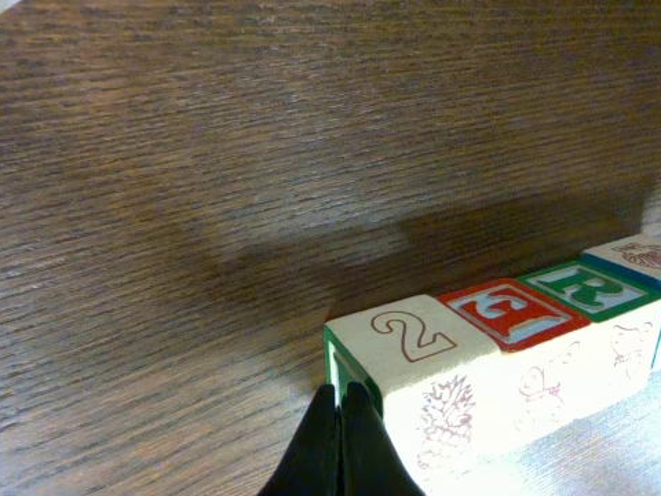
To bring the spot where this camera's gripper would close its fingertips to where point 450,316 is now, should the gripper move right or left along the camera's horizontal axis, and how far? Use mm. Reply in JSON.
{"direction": "right", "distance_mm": 28}

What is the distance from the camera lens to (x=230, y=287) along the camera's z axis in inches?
3.91

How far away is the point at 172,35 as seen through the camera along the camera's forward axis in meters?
0.080

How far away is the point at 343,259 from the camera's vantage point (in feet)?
0.357

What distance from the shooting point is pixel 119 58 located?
0.078 meters

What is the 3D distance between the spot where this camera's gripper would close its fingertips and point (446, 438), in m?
0.025

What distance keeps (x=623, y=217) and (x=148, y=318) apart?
0.151m

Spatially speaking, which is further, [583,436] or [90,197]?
[583,436]

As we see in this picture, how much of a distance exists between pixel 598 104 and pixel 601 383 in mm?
79

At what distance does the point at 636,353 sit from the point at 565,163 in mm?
57

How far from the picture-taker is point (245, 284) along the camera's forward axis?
0.330 feet

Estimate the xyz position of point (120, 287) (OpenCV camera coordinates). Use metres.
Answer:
(-0.042, 0.008, 0.090)

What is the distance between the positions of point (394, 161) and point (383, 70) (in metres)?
0.021

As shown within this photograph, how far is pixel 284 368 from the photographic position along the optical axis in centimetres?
11.2

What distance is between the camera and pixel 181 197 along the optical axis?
0.089 metres

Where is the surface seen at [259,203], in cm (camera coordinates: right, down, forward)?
(-1.5, -1.0, 9.6)

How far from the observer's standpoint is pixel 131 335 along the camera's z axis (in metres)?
0.094

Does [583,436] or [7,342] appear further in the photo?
[583,436]

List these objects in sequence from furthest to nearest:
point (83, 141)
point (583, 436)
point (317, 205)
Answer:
point (583, 436), point (317, 205), point (83, 141)

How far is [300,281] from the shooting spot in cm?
10.6

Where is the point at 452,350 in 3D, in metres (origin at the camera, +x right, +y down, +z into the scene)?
(0.027, 0.023, 0.098)

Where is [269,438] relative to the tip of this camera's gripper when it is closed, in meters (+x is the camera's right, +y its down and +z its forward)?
(-0.018, 0.016, 0.022)

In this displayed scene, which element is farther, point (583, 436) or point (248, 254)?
point (583, 436)

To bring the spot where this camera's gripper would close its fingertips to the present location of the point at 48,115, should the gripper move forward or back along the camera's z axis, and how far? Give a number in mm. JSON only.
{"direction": "back", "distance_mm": 19}

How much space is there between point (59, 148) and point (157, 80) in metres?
0.021

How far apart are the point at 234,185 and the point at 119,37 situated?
32 millimetres

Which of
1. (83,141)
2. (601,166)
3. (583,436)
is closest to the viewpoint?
(83,141)
